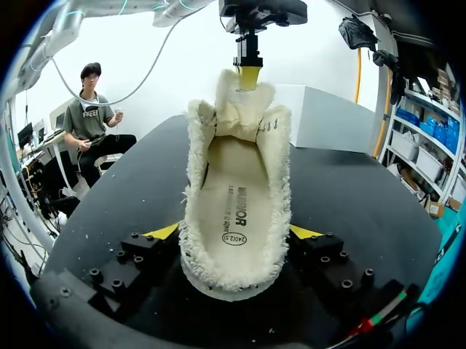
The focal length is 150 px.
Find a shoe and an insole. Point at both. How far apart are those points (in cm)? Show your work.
Shoe: pixel (235, 225), depth ≈ 11.0 cm
Insole: pixel (235, 210), depth ≈ 12.3 cm
Gap in the image plane ≈ 0.9 cm
Depth gap = 12.3 − 11.0 = 1.3 cm
Total distance = √(gap in the image plane² + depth gap²) = √(0.9² + 1.3²) = 1.6 cm
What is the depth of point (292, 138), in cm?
33.8
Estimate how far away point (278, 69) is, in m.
1.180
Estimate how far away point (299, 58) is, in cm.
108.9
